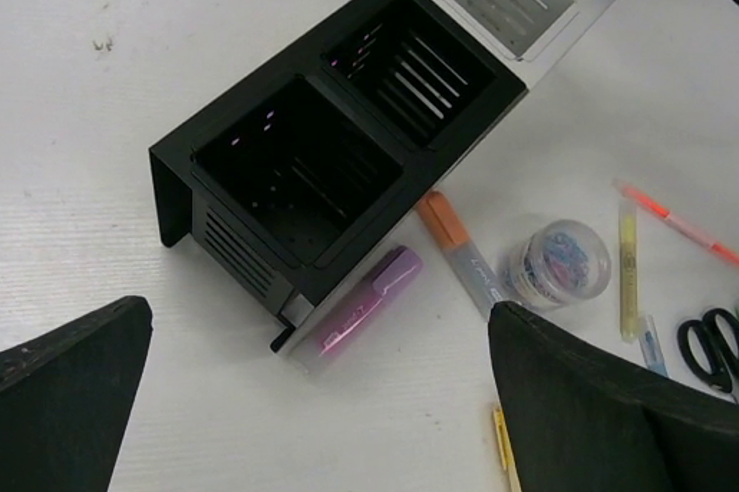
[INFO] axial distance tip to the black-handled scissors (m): 0.12
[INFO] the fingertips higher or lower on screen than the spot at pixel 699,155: lower
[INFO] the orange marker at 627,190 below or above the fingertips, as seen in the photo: above
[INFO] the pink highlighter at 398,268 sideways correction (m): right 0.05
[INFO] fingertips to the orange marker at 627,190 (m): 0.43
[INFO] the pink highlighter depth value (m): 0.39
